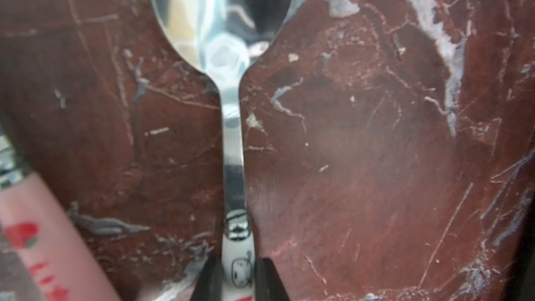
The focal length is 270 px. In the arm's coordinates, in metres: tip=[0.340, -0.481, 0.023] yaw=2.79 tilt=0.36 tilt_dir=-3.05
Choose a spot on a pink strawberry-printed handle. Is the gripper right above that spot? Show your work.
Pink strawberry-printed handle: at (52, 251)
Where the gripper would land: (237, 267)
Offset right in the image ≈ -0.050 m
Offset up in the image ≈ 0.029 m
Image right, in the arm's axes = (cos(yaw), sin(yaw)) = (cos(2.79), sin(2.79)) = (-0.939, 0.344)
Image up, in the arm's axes = (-sin(yaw), cos(yaw)) = (-0.344, -0.939)
Move = offset right × image right + offset up × image up = -0.050 × (-0.939, 0.344) + 0.029 × (-0.344, -0.939) = (0.037, -0.044) m
Goal = tip + move = (0.340, -0.481) + (0.037, -0.044) = (0.377, -0.525) m
Distance to move = √(0.037² + (-0.044)²) = 0.057 m
Lined up (within 0.02 m)? 0.057 ≥ 0.02, so no
